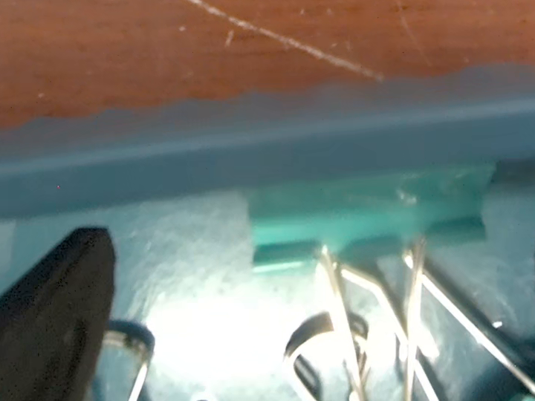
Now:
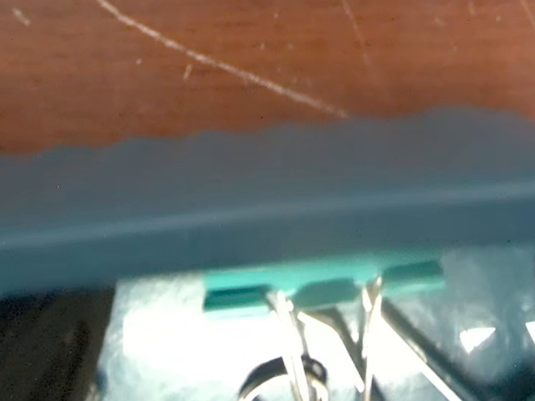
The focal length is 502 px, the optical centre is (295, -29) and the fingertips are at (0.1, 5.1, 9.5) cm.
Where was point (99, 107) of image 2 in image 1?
[144, 73]
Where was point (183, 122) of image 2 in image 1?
[226, 86]
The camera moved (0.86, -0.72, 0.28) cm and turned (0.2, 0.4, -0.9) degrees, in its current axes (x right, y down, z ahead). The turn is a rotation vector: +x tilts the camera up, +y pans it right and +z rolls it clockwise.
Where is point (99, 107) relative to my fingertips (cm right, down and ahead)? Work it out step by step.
Same point in image 1: (144, 73)
Lens distortion: small
Corrected for the turn = (144, 73) rotated by (-0.2, -0.4, 0.9) degrees = (138, 73)
Shift in x = 138 - 99 = 39 px
Pixels from centre = 138 - 295 = -157 px
Depth = (focal length * move right - pixels from centre * move ahead) / shift = (502 * 0.86 - (-157) * 0.28) / 39 = (431.72 - (-43.96)) / 39 = 475.68 / 39 = 12.2 cm
Right of the camera: about -4.8 cm
Down from the camera: about 3.1 cm
Offset = (right, down, depth) - fingertips = (-4.8, 3.1, 12.2) - (0.1, 5.1, 9.5) = (-4.9, -2.0, 2.7) cm
Would closing now pinch that exact spot? no
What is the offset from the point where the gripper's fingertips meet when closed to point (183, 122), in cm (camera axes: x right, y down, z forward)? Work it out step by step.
Same point in image 1: (226, 86)
Lens distortion: small
Corrected for the turn = (226, 86) rotated by (-0.2, -0.4, 0.9) degrees = (221, 87)
Shift in x = 221 - 183 = 38 px
Pixels from centre = 221 - 295 = -74 px
Depth = (focal length * move right - pixels from centre * move ahead) / shift = (502 * 0.86 - (-74) * 0.28) / 38 = (431.72 - (-20.72)) / 38 = 452.44 / 38 = 11.9 cm
Right of the camera: about -2.7 cm
Down from the camera: about 3.3 cm
Offset = (right, down, depth) - fingertips = (-2.7, 3.3, 11.9) - (0.1, 5.1, 9.5) = (-2.8, -1.8, 2.4) cm
Would closing now pinch that exact spot? no
